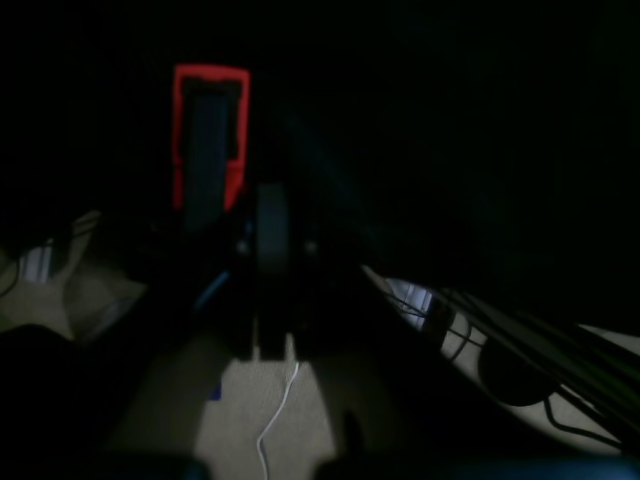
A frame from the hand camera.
please estimate depth for the spot at pixel (229, 477)
(Unit: centimeters) Tell me briefly.
Answer:
The camera is 103.0 cm from the spot at pixel (229, 477).
Estimate the camera's range to the spot at pixel (264, 413). (Unit: centimeters) Tell me briefly.
Answer:
I'd estimate 101.1 cm.
Tell which is farther away: the spot at pixel (489, 198) or the spot at pixel (206, 202). Tell me briefly.
Answer:
I think the spot at pixel (489, 198).
Distance between the spot at pixel (263, 396) and the spot at pixel (613, 360) please
(Unit: centimeters) Tell me briefly.
Answer:
I'd say 73.1 cm.
What's the z-distance of the spot at pixel (613, 360) from the camera, in centimeters? Tell me briefly.
Answer:
About 48.3 cm.
In three-dimensional space, how far apart are the spot at pixel (206, 202) and the spot at pixel (264, 413), in centimeters? Tell me briefly.
Answer:
Somewhere around 99.0 cm.
